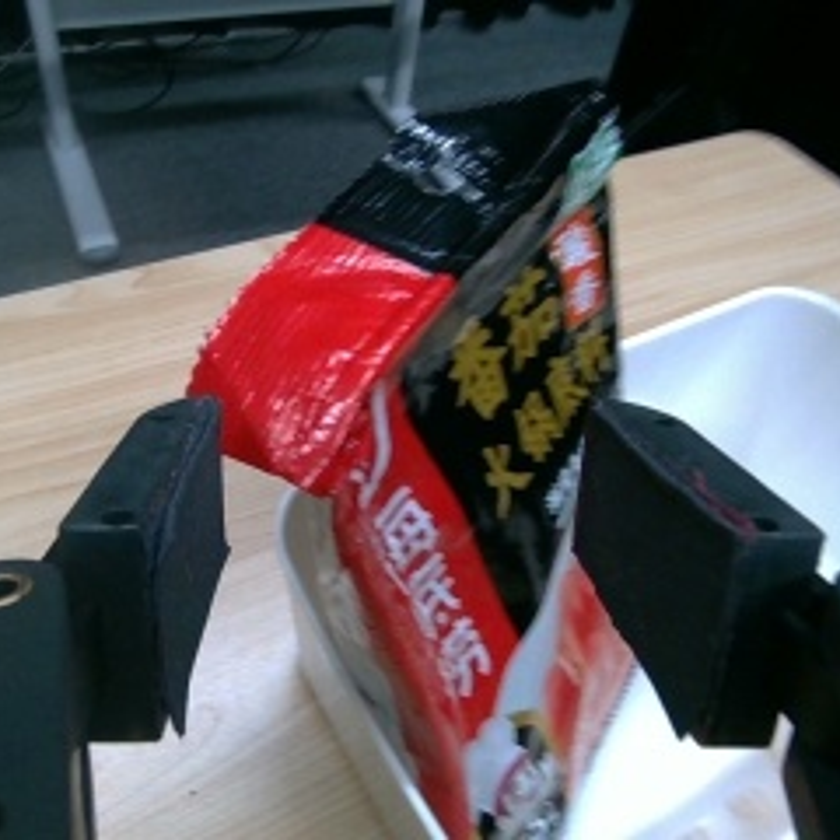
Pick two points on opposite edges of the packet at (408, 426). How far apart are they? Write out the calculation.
Physical size ≈ 14.7 cm
Edge pixels: (400, 132), (418, 783)
Apparent size = √((418 − 400)² + (783 − 132)²) = 651 px
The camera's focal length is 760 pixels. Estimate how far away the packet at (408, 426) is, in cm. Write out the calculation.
Distance from the camera = focal length × physical size / apparent size = 760 × 14.7 / 651 = 17.2 cm
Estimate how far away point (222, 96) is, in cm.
178.5
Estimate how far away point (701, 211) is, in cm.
48.3
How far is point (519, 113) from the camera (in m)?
0.180
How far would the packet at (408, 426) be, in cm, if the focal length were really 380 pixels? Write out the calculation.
Distance from the camera = focal length × physical size / apparent size = 380 × 14.7 / 651 = 8.6 cm
